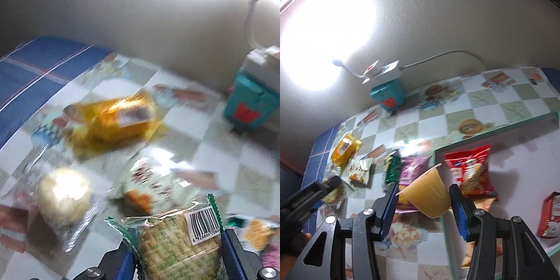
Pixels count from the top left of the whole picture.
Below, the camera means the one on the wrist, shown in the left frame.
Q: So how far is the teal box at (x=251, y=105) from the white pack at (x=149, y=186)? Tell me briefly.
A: Looks like 0.209 meters.
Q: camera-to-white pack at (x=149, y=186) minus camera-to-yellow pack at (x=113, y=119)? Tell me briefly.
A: I'd say -0.034 meters.
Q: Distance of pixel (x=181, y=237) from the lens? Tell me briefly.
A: 0.101 meters or so.
